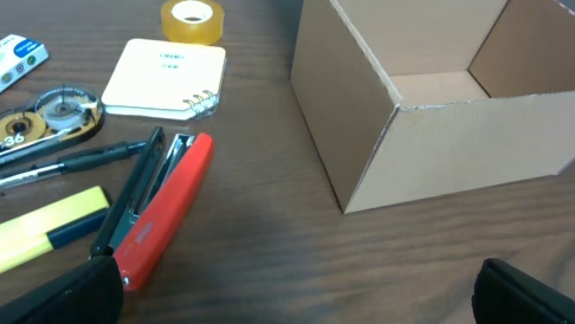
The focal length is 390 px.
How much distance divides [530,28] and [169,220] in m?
0.312

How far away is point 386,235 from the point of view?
252 millimetres

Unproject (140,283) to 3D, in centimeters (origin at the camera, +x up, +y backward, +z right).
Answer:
(-6.3, -20.4, -7.6)

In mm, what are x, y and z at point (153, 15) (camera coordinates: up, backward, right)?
(139, -359, -127)

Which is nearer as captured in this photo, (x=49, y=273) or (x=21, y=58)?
(x=49, y=273)

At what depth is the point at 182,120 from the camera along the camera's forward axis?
282mm

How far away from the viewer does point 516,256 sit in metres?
0.257

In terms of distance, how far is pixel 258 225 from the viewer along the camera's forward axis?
0.797 ft

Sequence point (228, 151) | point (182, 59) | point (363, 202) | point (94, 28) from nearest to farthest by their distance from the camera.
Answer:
point (363, 202), point (228, 151), point (182, 59), point (94, 28)

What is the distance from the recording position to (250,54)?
0.344 metres

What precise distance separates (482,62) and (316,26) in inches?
7.69

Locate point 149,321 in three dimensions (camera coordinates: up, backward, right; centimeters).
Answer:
(-8.1, -20.1, -7.0)

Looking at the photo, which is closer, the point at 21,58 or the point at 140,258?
the point at 140,258

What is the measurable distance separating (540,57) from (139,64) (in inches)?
12.52

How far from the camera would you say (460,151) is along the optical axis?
9.01 inches

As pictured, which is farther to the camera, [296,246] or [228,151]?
[228,151]

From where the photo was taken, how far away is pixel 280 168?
272 millimetres

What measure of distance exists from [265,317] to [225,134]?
131 millimetres

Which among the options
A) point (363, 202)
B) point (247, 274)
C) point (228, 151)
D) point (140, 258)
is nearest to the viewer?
point (140, 258)

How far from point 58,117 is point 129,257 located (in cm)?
12.2

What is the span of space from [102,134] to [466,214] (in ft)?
0.857

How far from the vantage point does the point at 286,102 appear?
31.5cm

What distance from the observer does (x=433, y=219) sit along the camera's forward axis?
0.869 feet
